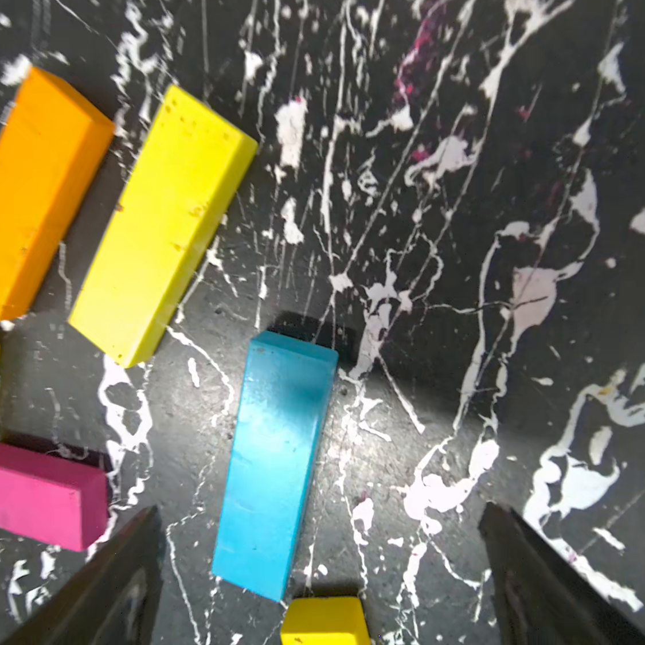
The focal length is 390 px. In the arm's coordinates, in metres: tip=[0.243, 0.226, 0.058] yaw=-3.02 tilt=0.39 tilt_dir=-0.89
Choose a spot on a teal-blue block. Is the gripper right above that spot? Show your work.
Teal-blue block: at (288, 366)
Going straight down, the gripper lands at: (358, 435)
Gap right in the image ~ -0.022 m
Gap up in the image ~ 0.027 m
Image right, in the arm's axes = (cos(yaw), sin(yaw)) = (cos(-3.02), sin(-3.02)) = (-0.993, -0.121)
Image up, in the arm's axes = (-sin(yaw), cos(yaw)) = (0.121, -0.993)
Move = gap right * image right + gap up * image up = -0.022 * (-0.993, -0.121) + 0.027 * (0.121, -0.993) = (0.025, -0.024) m
Goal = tip + move = (0.243, 0.226) + (0.025, -0.024) = (0.268, 0.202) m
Distance to move = sqrt(0.025**2 + (-0.024)**2) = 0.035 m
Lined up (within 0.02 m)? 0.035 >= 0.02, so no
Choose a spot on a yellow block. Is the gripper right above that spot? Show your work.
Yellow block: at (196, 151)
Going straight down, the gripper lands at: (358, 435)
Gap right in the image ~ -0.051 m
Gap up in the image ~ 0.091 m
Image right, in the arm's axes = (cos(yaw), sin(yaw)) = (cos(-3.02), sin(-3.02)) = (-0.993, -0.121)
Image up, in the arm's axes = (-sin(yaw), cos(yaw)) = (0.121, -0.993)
Move = gap right * image right + gap up * image up = -0.051 * (-0.993, -0.121) + 0.091 * (0.121, -0.993) = (0.062, -0.084) m
Goal = tip + move = (0.243, 0.226) + (0.062, -0.084) = (0.305, 0.142) m
Distance to move = sqrt(0.062**2 + (-0.084)**2) = 0.104 m
Lined up (within 0.02 m)? 0.104 >= 0.02, so no
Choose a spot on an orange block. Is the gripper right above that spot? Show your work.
Orange block: at (55, 135)
Going straight down, the gripper lands at: (358, 435)
Gap right in the image ~ -0.106 m
Gap up in the image ~ 0.099 m
Image right, in the arm's axes = (cos(yaw), sin(yaw)) = (cos(-3.02), sin(-3.02)) = (-0.993, -0.121)
Image up, in the arm's axes = (-sin(yaw), cos(yaw)) = (0.121, -0.993)
Move = gap right * image right + gap up * image up = -0.106 * (-0.993, -0.121) + 0.099 * (0.121, -0.993) = (0.117, -0.085) m
Goal = tip + move = (0.243, 0.226) + (0.117, -0.085) = (0.360, 0.141) m
Distance to move = sqrt(0.117**2 + (-0.085)**2) = 0.145 m
Lined up (within 0.02 m)? 0.145 >= 0.02, so no
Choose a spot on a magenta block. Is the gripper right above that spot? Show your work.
Magenta block: at (40, 495)
Going straight down, the gripper lands at: (358, 435)
Gap right in the image ~ -0.132 m
Gap up in the image ~ -0.034 m
Image right, in the arm's axes = (cos(yaw), sin(yaw)) = (cos(-3.02), sin(-3.02)) = (-0.993, -0.121)
Image up, in the arm's axes = (-sin(yaw), cos(yaw)) = (0.121, -0.993)
Move = gap right * image right + gap up * image up = -0.132 * (-0.993, -0.121) + (-0.034) * (0.121, -0.993) = (0.127, 0.050) m
Goal = tip + move = (0.243, 0.226) + (0.127, 0.050) = (0.370, 0.276) m
Distance to move = sqrt(0.127**2 + 0.050**2) = 0.136 m
Lined up (within 0.02 m)? 0.136 >= 0.02, so no
